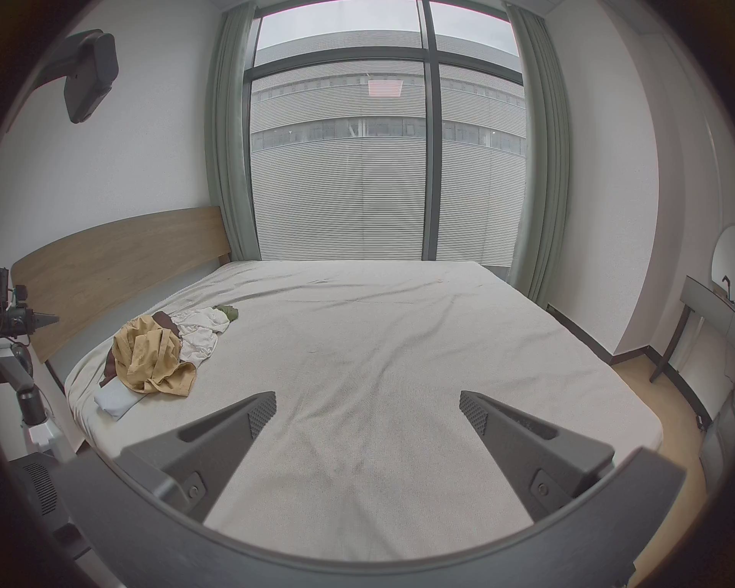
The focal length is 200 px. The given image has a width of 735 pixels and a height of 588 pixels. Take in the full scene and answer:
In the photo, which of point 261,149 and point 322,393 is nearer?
point 322,393

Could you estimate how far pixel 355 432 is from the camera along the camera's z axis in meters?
0.31

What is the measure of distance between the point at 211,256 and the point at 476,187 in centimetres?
199.0

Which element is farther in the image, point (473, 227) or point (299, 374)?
point (473, 227)

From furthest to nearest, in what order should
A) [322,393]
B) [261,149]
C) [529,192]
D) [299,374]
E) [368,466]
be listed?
[261,149] > [529,192] > [299,374] > [322,393] > [368,466]

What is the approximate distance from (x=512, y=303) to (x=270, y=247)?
168.9 centimetres

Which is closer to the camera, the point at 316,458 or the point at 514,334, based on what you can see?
the point at 316,458

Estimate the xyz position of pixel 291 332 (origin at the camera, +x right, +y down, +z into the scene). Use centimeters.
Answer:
(-24.1, 11.8, 60.4)

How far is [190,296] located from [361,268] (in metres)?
0.98

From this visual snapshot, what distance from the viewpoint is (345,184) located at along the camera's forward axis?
4.406 ft

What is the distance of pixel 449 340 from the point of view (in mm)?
546

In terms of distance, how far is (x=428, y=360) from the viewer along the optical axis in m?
0.48

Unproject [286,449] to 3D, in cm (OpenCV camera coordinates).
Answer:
(-14.0, 26.9, 27.6)

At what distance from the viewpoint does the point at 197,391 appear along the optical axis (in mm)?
363

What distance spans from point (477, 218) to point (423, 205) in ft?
1.35

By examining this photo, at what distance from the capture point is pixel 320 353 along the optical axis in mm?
514

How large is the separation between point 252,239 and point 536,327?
71.15 inches

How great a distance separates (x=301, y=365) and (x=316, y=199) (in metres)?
1.31

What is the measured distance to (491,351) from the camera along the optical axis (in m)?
0.49

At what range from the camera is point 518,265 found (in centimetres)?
127.8

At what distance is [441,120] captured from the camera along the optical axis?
1032 millimetres

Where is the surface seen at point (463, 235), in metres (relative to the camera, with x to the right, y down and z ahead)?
(0.713, -0.442, 1.351)

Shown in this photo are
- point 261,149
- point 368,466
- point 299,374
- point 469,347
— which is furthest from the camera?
point 261,149
